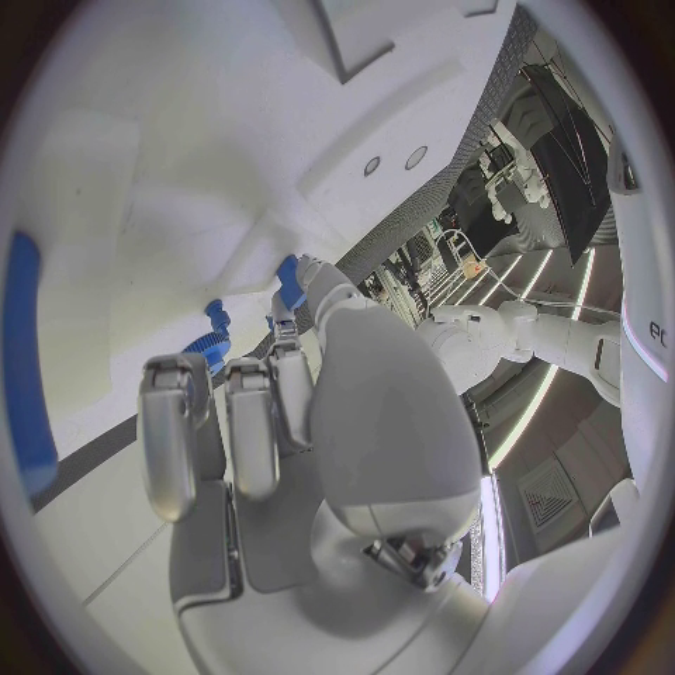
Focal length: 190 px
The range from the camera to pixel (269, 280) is 15.4 centimetres.
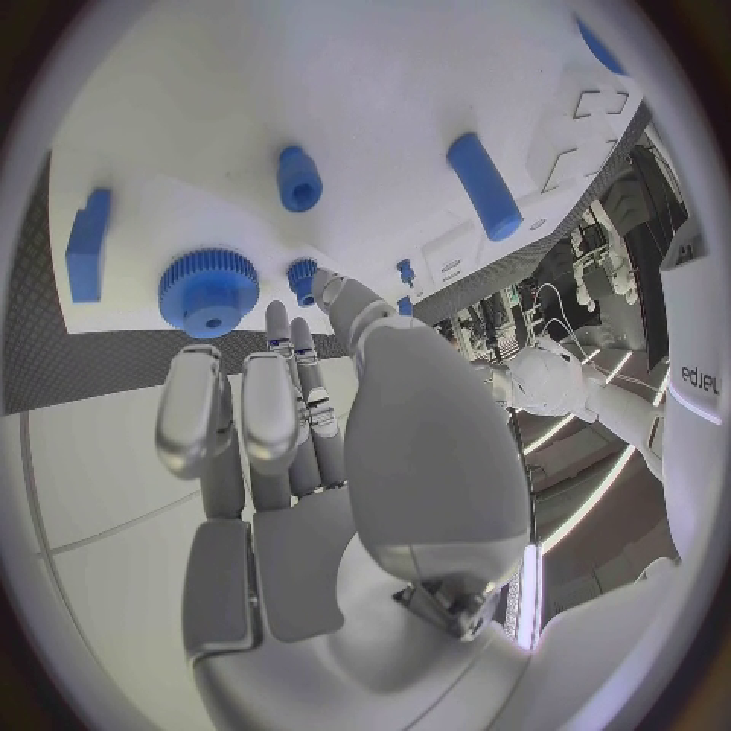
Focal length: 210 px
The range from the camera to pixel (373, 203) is 9.4 centimetres.
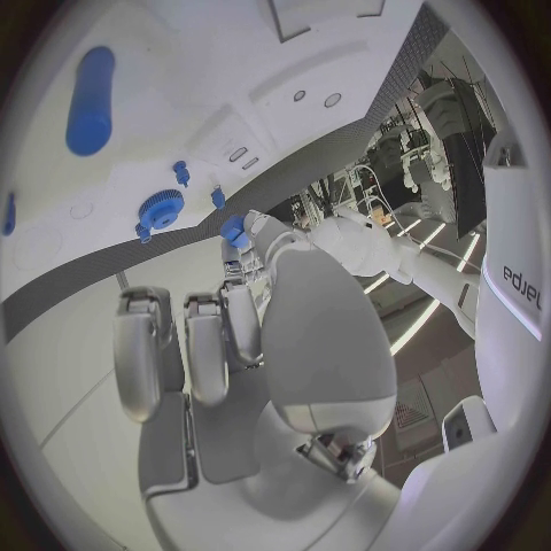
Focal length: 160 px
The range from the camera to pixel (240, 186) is 27.8 centimetres.
